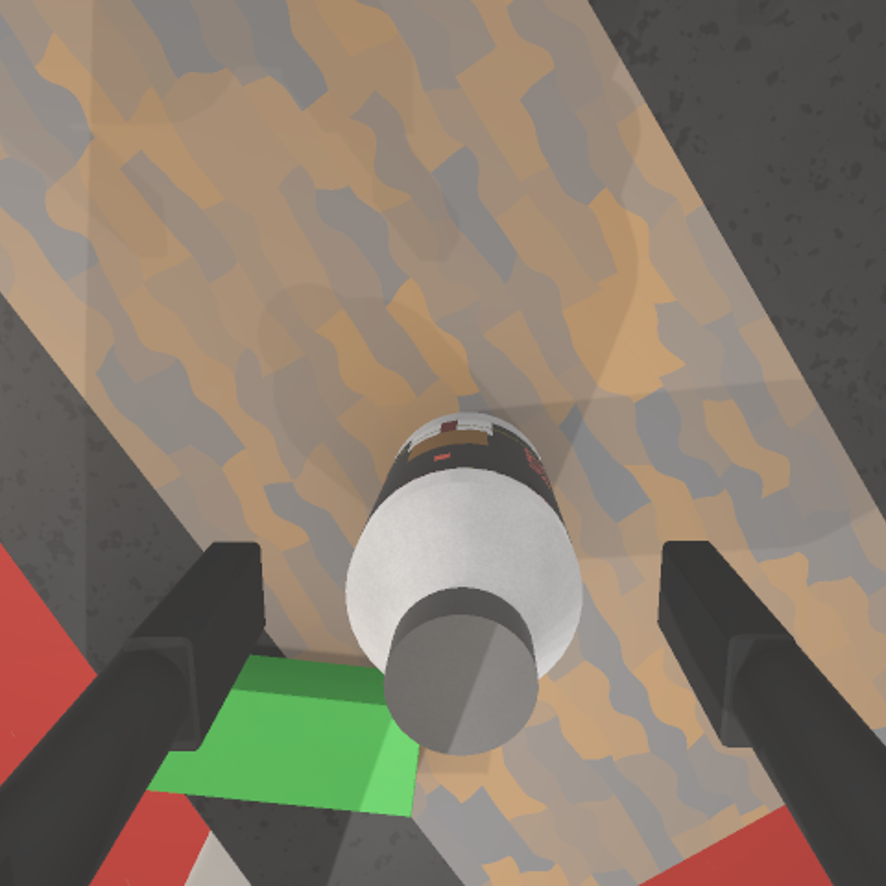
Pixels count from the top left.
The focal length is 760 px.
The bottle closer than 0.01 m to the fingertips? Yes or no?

No

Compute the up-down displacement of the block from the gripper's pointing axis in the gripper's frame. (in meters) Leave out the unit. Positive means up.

-0.115

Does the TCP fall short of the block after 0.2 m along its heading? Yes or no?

No

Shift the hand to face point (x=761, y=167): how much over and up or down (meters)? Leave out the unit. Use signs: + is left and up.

(-0.102, 0.085)

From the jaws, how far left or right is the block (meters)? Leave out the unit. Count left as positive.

0.059

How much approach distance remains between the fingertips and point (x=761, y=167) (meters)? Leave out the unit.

0.149

